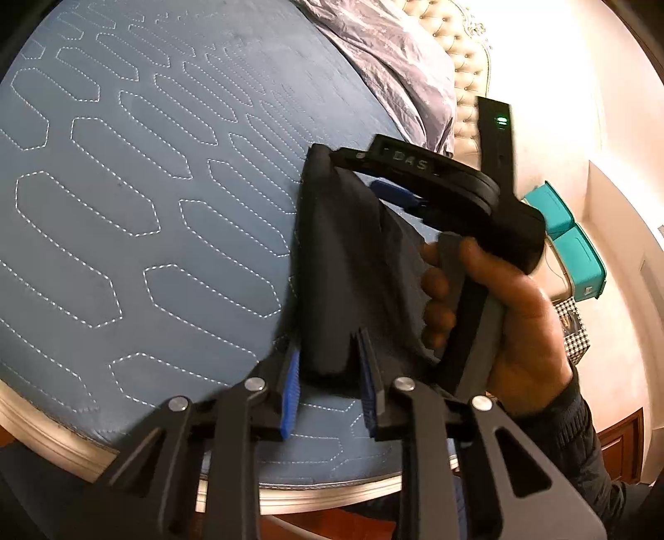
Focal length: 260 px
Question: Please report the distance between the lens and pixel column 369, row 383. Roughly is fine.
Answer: 3 in

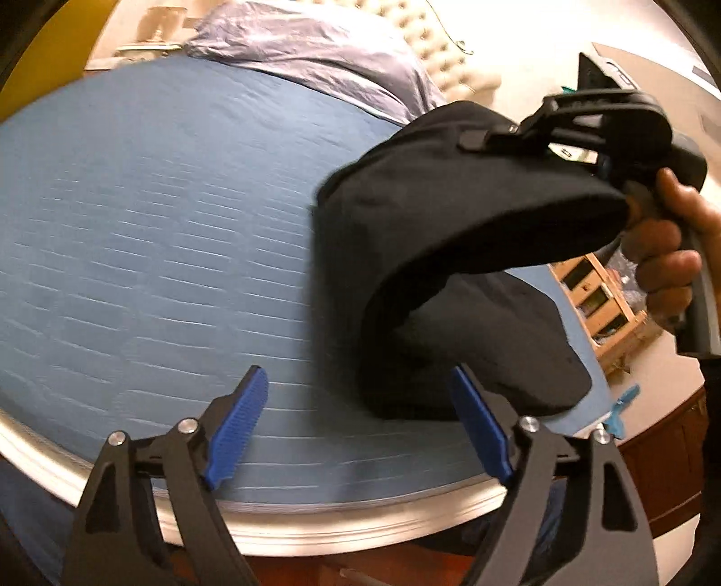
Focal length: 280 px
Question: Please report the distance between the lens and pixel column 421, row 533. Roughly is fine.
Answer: 5 in

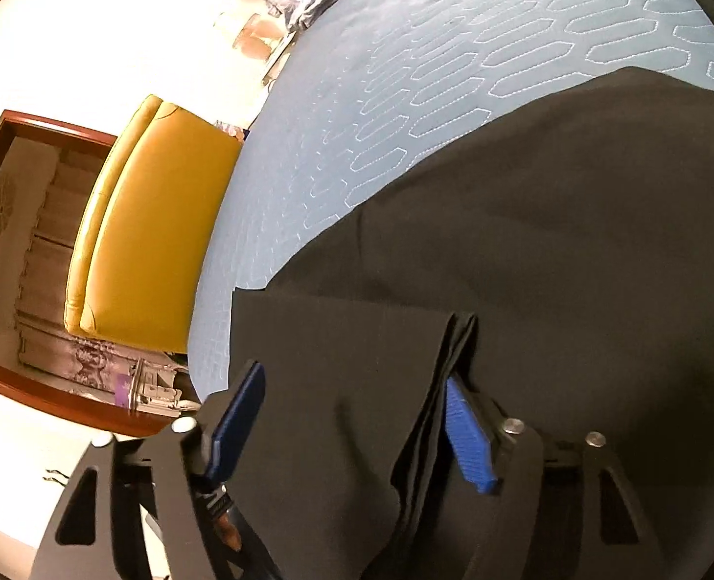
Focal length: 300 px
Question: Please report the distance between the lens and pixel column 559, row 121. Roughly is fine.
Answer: 4 in

